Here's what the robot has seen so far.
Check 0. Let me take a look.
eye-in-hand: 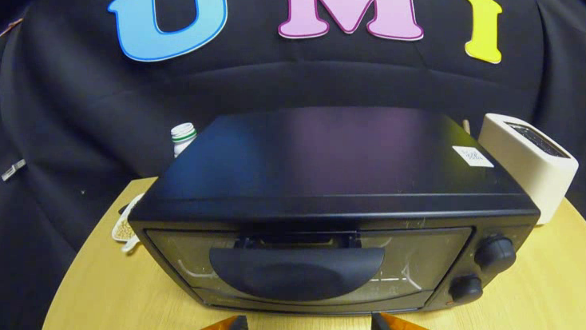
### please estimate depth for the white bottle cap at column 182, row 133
413 millimeters.

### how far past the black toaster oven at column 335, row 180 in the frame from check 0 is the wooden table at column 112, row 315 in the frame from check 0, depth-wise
Close to 78 millimeters.

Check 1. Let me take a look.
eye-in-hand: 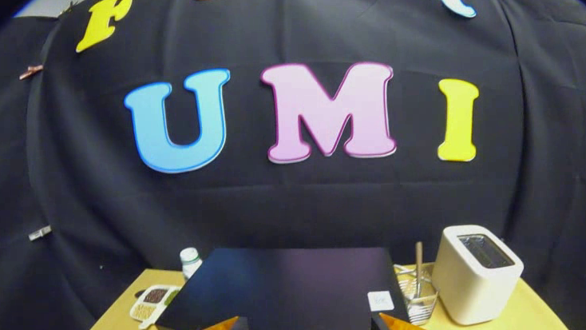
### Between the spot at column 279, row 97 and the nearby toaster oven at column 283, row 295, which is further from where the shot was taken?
The farther one is the spot at column 279, row 97.

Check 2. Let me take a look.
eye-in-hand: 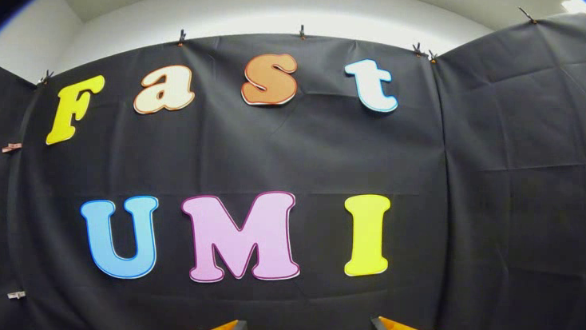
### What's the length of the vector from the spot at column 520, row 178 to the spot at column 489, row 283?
Approximately 454 millimeters.

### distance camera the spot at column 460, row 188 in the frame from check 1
798 millimeters from the camera.

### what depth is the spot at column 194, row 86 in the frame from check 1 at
I'd say 732 millimeters.

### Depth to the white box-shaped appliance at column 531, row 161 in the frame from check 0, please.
That's 290 millimeters.

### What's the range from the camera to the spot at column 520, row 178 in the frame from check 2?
About 643 millimeters from the camera.

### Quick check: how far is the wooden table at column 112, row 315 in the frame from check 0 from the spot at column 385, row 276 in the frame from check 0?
Around 379 millimeters.

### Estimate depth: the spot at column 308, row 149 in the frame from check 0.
The camera is 220 millimeters from the spot at column 308, row 149 in the frame from check 0.

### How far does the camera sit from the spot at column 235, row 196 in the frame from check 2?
The depth is 807 millimeters.

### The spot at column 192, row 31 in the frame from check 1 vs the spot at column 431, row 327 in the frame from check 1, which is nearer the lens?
The spot at column 431, row 327 in the frame from check 1 is closer to the camera.

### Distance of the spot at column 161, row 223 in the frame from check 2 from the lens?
Somewhere near 758 millimeters.

